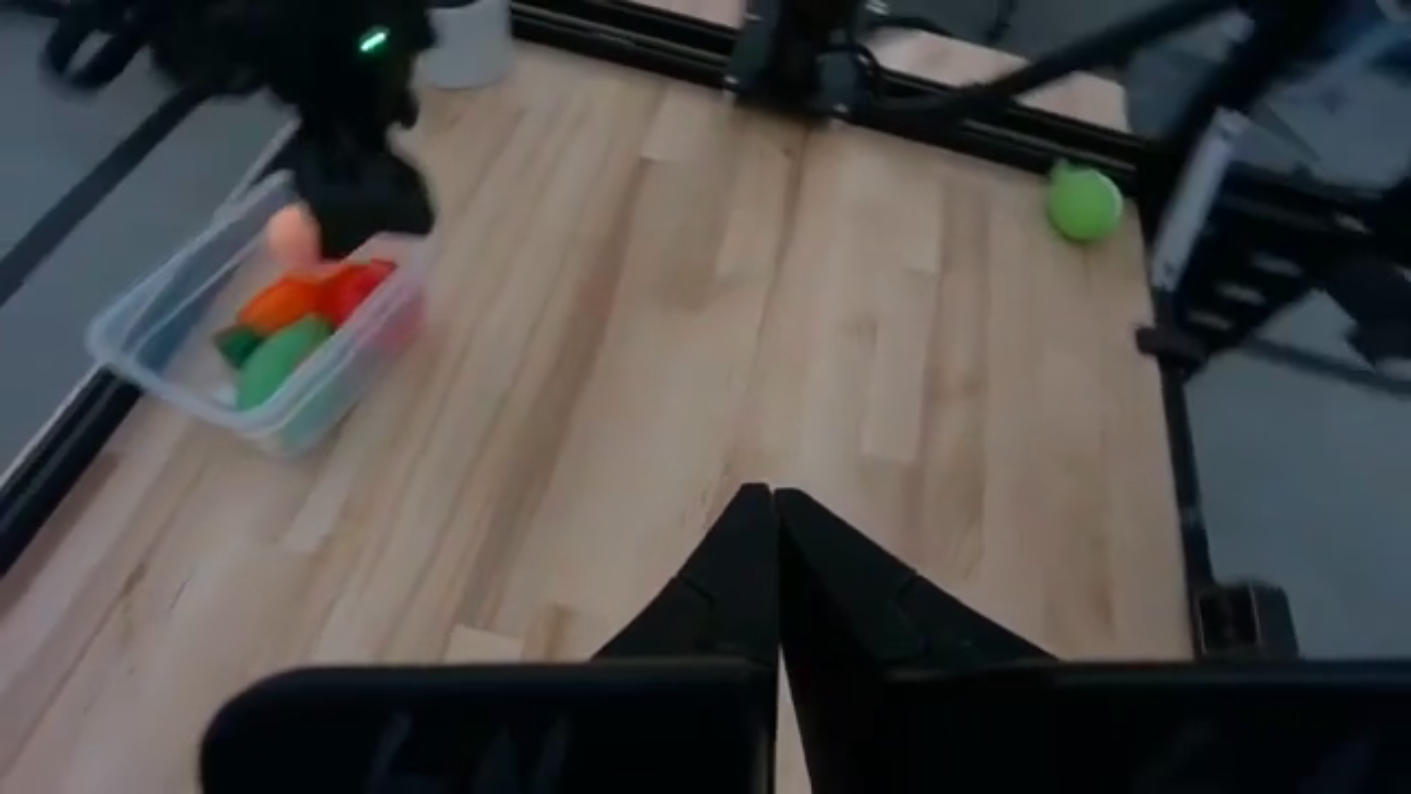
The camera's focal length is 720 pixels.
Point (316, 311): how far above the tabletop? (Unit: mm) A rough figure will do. 36
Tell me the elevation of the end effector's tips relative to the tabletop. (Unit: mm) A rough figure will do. 348
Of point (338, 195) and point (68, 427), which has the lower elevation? point (68, 427)
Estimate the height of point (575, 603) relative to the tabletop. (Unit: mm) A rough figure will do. 0
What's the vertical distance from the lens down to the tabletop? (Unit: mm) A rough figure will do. 451
